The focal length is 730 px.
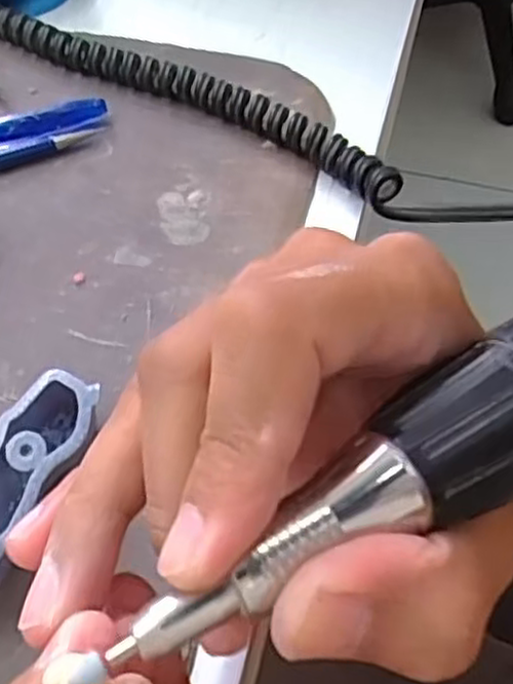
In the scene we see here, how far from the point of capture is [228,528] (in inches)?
4.69

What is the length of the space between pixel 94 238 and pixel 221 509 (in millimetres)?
161

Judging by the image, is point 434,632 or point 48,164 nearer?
point 434,632

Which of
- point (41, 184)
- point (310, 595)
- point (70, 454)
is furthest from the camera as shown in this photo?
point (41, 184)

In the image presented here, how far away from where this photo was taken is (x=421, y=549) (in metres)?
0.13

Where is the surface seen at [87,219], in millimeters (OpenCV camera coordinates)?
(-63, -46, 264)

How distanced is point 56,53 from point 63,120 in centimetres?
4.7

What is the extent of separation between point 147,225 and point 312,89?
0.314 ft

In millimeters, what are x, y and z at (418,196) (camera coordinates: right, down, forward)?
(277, -255, 1279)

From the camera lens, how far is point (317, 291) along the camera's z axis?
0.427 feet

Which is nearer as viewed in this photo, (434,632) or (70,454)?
(434,632)

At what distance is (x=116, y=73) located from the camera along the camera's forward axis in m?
0.30

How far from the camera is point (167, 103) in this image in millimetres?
296

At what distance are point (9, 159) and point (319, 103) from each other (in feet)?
0.42

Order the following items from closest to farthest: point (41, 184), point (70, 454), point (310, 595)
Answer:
point (310, 595) → point (70, 454) → point (41, 184)

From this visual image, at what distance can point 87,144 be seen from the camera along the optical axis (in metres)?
0.28

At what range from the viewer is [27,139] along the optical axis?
276 millimetres

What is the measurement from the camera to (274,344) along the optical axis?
12.3 centimetres

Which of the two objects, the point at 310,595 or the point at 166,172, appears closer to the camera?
the point at 310,595

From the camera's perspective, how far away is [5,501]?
20.1cm

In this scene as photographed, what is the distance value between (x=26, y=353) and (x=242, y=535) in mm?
140

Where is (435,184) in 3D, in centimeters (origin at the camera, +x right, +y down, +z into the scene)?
(30.8, -27.7, 128.1)

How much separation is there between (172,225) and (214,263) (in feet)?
0.07
